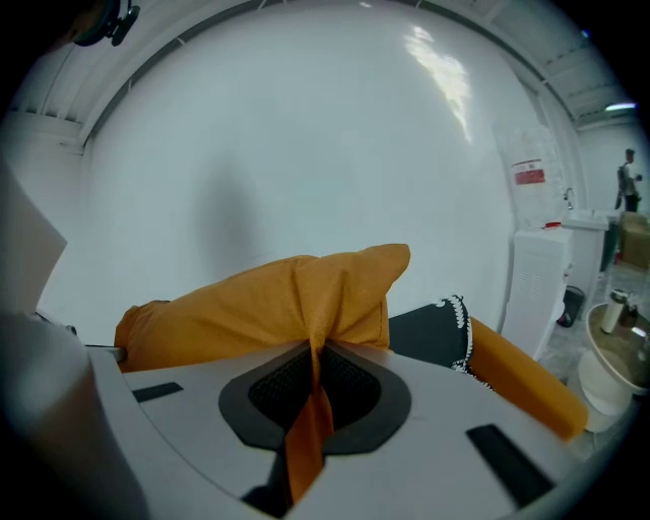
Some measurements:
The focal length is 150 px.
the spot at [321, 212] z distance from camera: 0.440 meters
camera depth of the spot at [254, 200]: 0.431 meters
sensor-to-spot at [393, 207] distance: 0.432 meters
